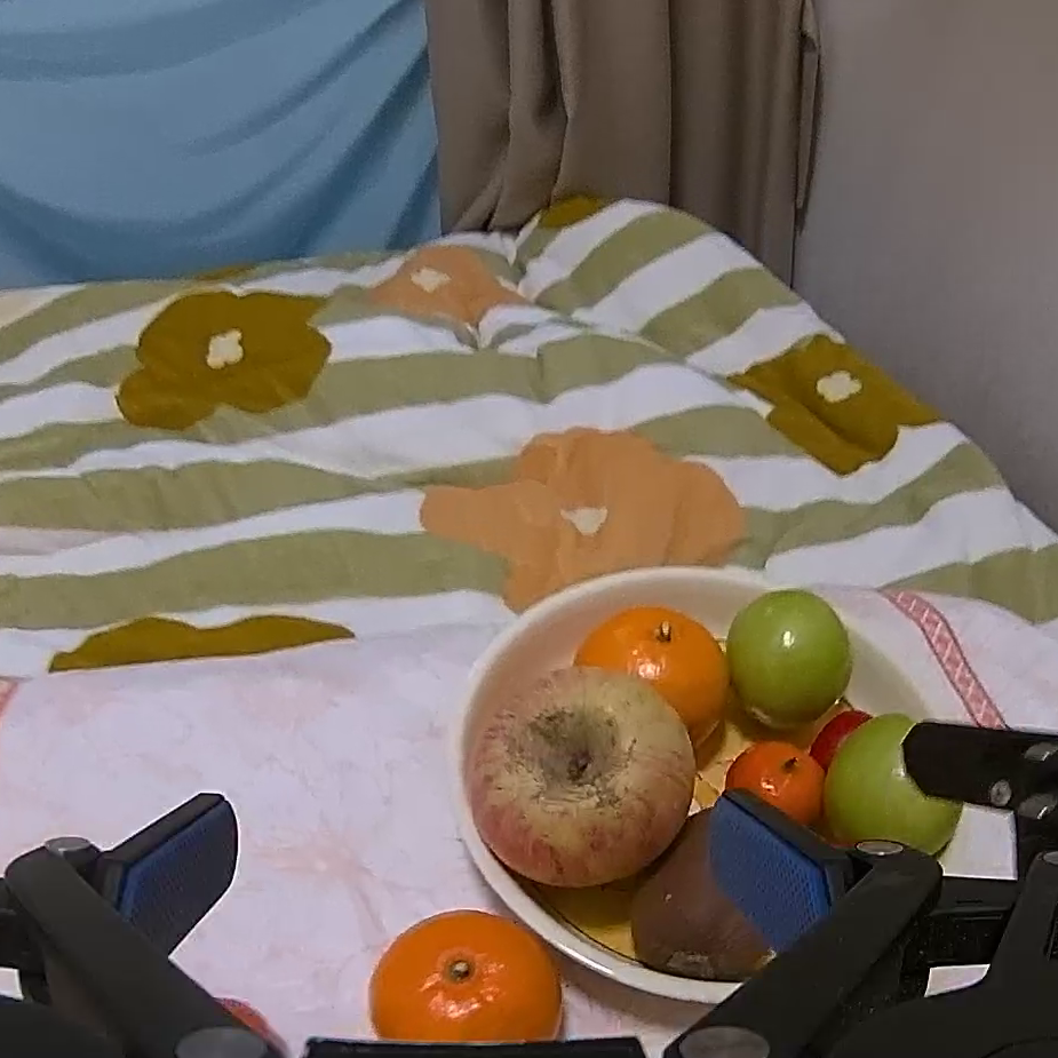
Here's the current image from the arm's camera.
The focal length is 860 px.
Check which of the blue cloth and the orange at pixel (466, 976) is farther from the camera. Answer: It would be the blue cloth.
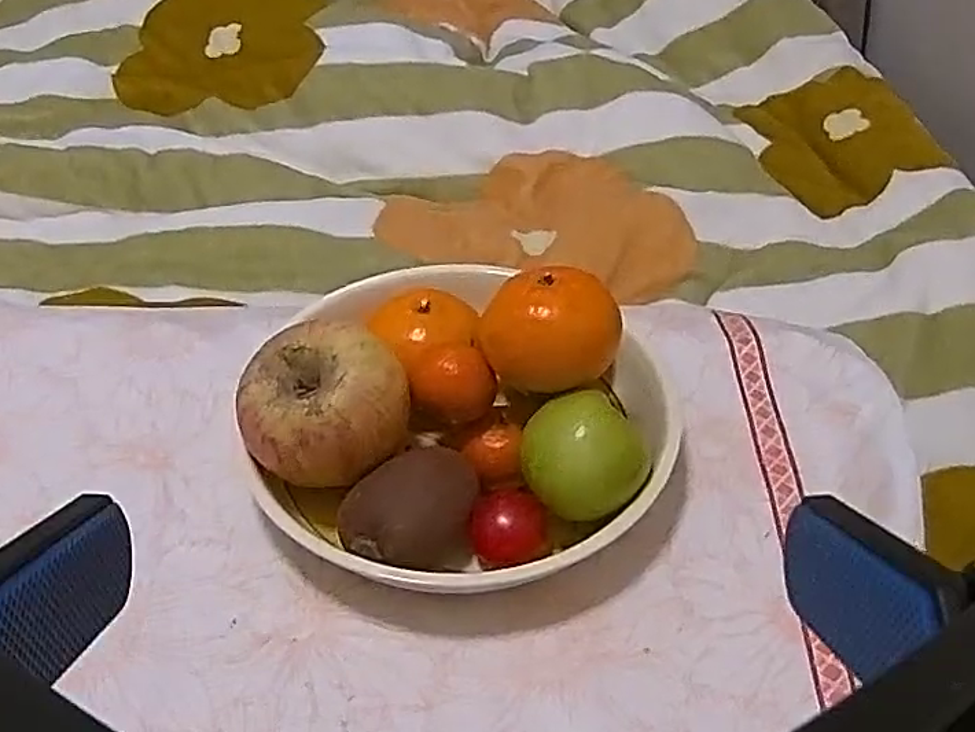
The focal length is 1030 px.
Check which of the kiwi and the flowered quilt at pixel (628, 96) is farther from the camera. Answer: It would be the flowered quilt.
